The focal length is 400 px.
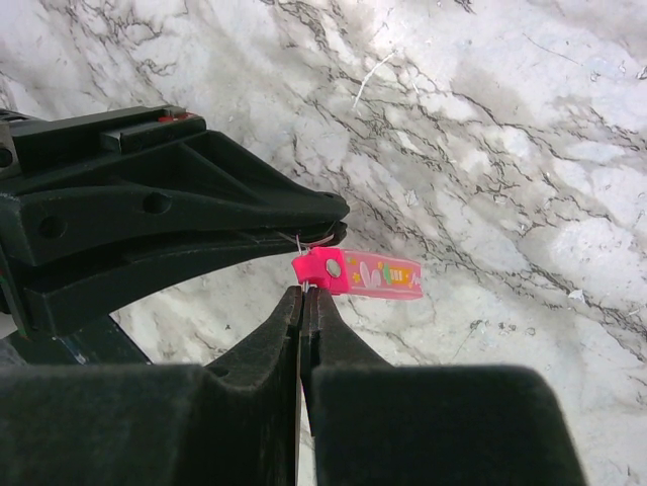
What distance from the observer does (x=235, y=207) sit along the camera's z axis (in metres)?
0.156

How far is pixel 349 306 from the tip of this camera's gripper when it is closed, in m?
0.155

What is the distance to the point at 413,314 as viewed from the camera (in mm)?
287

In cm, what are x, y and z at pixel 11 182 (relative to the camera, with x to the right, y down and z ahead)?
(-9.7, -1.9, 12.1)

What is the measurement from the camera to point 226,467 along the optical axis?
37 mm

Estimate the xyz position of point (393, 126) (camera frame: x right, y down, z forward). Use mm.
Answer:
(45, -78, 261)

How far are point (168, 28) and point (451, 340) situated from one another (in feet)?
1.002

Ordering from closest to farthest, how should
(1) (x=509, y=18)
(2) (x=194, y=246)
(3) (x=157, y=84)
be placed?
1. (2) (x=194, y=246)
2. (1) (x=509, y=18)
3. (3) (x=157, y=84)

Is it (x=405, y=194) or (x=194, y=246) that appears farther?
(x=405, y=194)

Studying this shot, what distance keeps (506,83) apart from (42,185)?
242 mm

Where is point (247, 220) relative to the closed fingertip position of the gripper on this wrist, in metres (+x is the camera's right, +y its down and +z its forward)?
(-0.024, -0.028, 0.010)

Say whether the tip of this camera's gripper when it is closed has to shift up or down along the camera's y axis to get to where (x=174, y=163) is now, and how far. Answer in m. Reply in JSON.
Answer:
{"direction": "up", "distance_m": 0.053}

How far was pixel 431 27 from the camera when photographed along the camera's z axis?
24.2cm

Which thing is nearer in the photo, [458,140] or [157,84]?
[458,140]

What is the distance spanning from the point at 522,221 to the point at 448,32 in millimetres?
125

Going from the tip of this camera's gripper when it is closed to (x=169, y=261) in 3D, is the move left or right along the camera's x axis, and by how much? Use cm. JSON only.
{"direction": "left", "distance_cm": 5.4}

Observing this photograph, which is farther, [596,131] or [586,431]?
[586,431]

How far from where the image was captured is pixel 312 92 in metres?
0.270

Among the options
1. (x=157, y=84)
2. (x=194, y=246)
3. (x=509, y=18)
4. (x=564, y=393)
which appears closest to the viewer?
(x=194, y=246)

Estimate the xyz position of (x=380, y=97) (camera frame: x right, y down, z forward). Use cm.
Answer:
(3.6, -9.6, 25.9)

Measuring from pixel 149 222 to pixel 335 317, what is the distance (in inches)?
3.10

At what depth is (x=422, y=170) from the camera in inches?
10.34

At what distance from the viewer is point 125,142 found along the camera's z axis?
0.502ft

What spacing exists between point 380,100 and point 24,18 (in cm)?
30.0

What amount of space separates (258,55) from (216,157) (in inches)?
4.89

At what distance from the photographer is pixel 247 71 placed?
0.279 m

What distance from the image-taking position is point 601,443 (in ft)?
0.893
